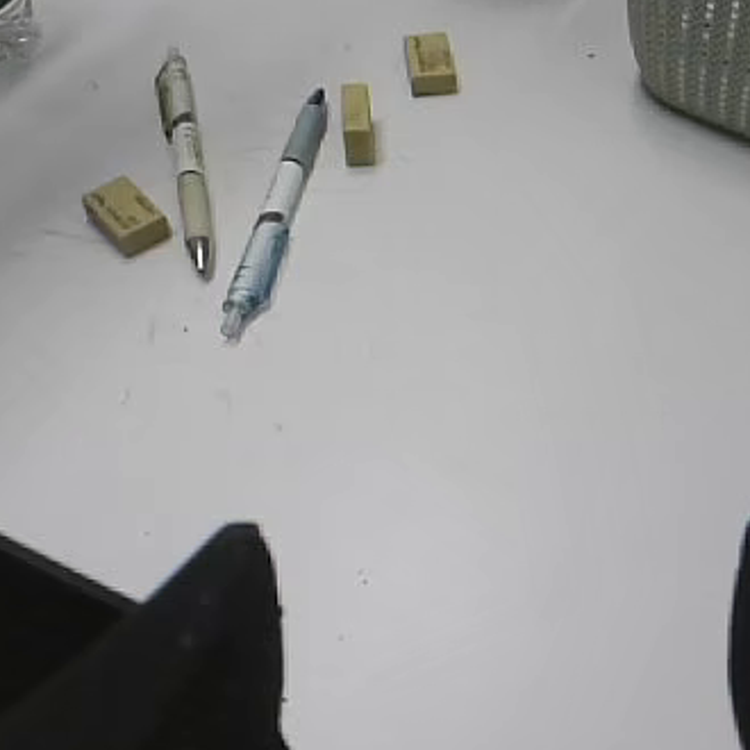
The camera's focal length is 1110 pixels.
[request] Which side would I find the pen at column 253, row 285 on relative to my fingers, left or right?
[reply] Left
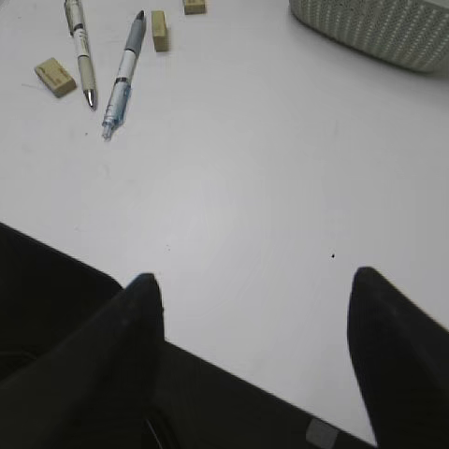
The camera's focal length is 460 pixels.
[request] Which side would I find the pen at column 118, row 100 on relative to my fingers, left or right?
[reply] Left
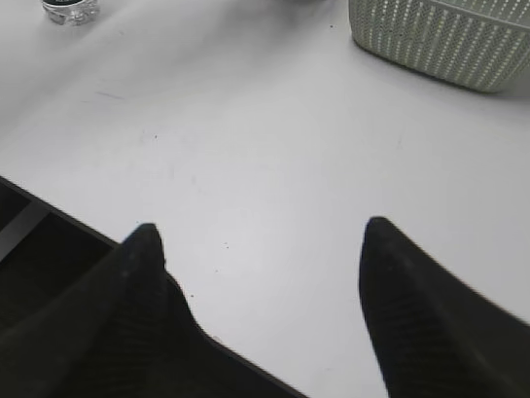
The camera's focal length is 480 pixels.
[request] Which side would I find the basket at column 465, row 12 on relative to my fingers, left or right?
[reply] Right
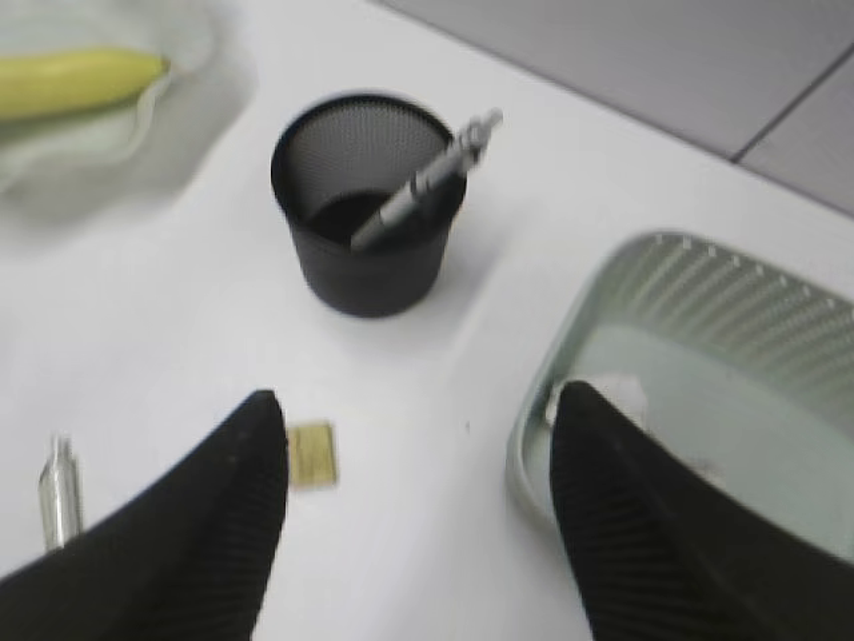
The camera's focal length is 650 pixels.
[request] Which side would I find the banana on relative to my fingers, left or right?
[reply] Left
